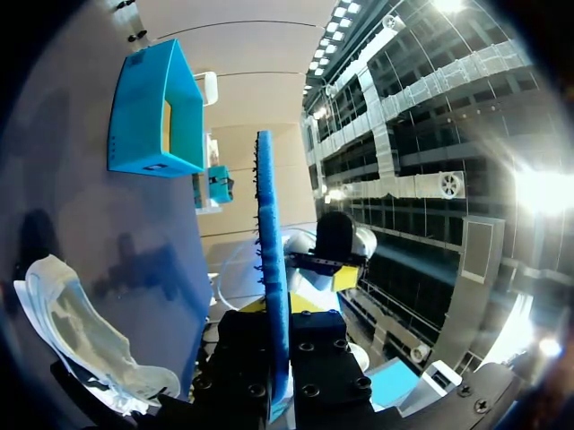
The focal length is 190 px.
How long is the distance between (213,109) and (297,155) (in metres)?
1.322

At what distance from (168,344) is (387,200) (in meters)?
5.279

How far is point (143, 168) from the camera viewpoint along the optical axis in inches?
13.21

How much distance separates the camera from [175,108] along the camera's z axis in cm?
54.8

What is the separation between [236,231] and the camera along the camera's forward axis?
90.25 inches

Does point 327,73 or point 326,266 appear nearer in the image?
point 326,266

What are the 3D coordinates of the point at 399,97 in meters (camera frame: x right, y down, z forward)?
(2.420, -2.594, 2.851)

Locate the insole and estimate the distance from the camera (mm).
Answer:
[268, 232], 70 mm

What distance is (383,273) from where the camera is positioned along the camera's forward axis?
4.844m

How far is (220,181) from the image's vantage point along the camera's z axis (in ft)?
5.220

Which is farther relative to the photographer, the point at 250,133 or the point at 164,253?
the point at 250,133

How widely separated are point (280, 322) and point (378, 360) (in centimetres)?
697.9

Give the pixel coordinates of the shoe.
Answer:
(81, 345)

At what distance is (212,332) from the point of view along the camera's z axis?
1770 millimetres

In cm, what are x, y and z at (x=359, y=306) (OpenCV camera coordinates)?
(257.0, 303.8, 575.2)

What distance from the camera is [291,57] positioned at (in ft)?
5.157

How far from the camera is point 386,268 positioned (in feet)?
15.518

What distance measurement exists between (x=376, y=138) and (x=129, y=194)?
490.7 cm

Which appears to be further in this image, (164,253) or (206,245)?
(206,245)
